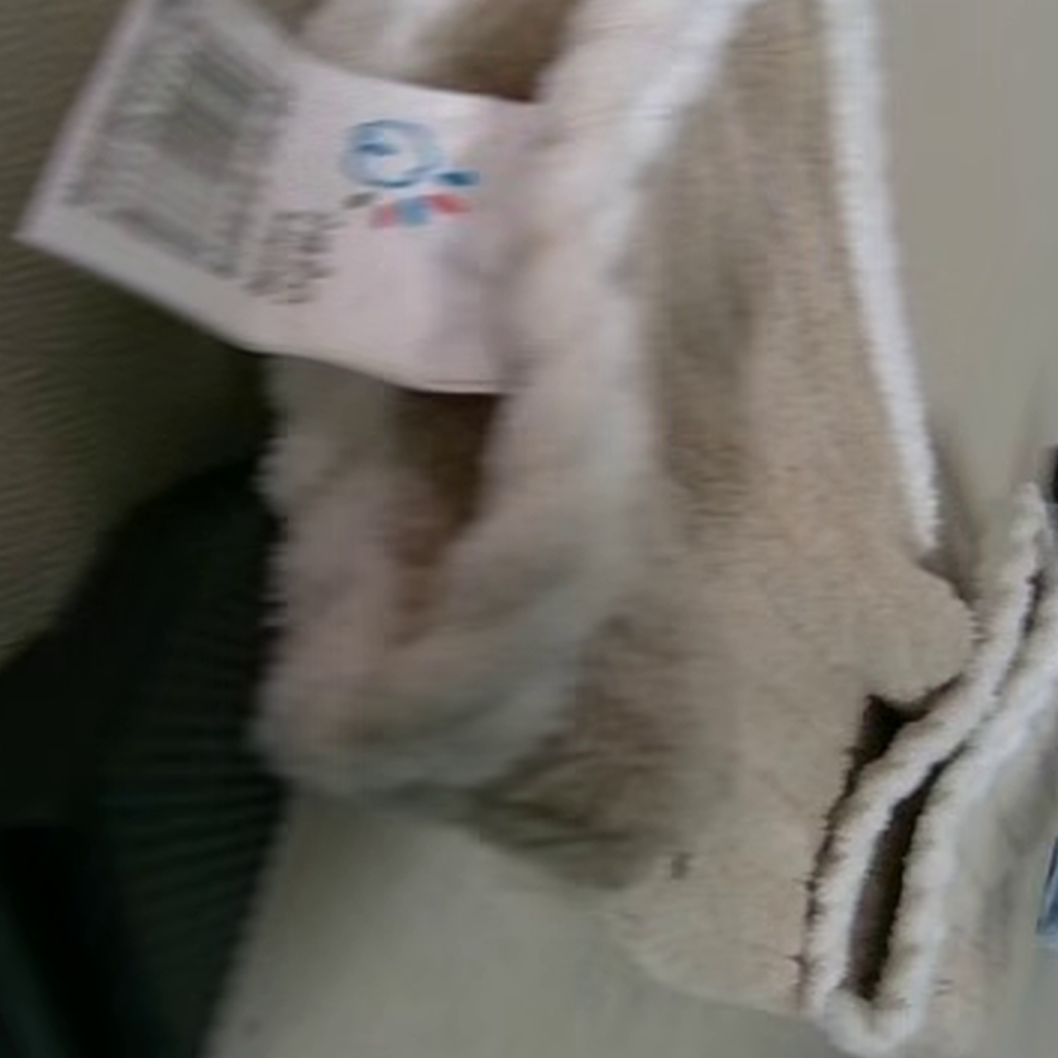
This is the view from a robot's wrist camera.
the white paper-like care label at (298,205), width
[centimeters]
2.9 cm.

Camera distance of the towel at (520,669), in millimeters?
70 mm.

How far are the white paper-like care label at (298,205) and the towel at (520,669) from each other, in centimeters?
3.6 cm.

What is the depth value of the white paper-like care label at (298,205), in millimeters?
82 mm.

